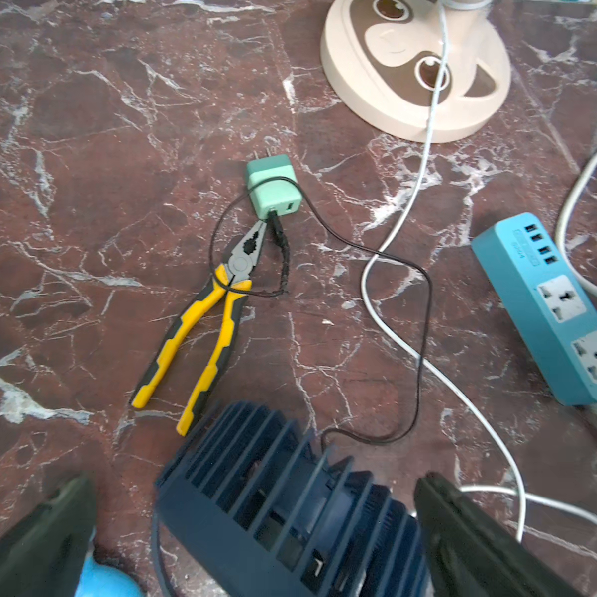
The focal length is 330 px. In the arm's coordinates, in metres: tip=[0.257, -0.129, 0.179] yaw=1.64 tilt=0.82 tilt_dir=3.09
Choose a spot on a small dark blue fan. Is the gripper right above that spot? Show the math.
Small dark blue fan: at (284, 506)
Going straight down, the gripper lands at: (238, 464)
Gap right in the image ≈ 0.018 m
Gap up in the image ≈ -0.013 m
Image right, in the arm's axes = (cos(yaw), sin(yaw)) = (cos(1.64), sin(1.64)) = (-0.069, 0.998)
Image up, in the arm's axes = (-sin(yaw), cos(yaw)) = (-0.998, -0.069)
Move = gap right · image right + gap up · image up = 0.018 · (-0.069, 0.998) + (-0.013) · (-0.998, -0.069) = (0.012, 0.019) m
Target = tip + move = (0.257, -0.129) + (0.012, 0.019) = (0.269, -0.110) m
Length of the move = √(0.012² + 0.019²) = 0.022 m
Lined up (within 0.02 m)? 0.022 ≥ 0.02, so no
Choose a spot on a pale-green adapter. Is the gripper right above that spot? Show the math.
Pale-green adapter: at (271, 188)
Going straight down, the gripper lands at: (238, 464)
Gap right in the image ≈ 0.034 m
Gap up in the image ≈ 0.200 m
Image right, in the arm's axes = (cos(yaw), sin(yaw)) = (cos(1.64), sin(1.64)) = (-0.069, 0.998)
Image up, in the arm's axes = (-sin(yaw), cos(yaw)) = (-0.998, -0.069)
Move = gap right · image right + gap up · image up = 0.034 · (-0.069, 0.998) + 0.200 · (-0.998, -0.069) = (-0.202, 0.020) m
Target = tip + move = (0.257, -0.129) + (-0.202, 0.020) = (0.055, -0.109) m
Length of the move = √((-0.202)² + 0.020²) = 0.203 m
Lined up (within 0.02 m)? 0.203 ≥ 0.02, so no
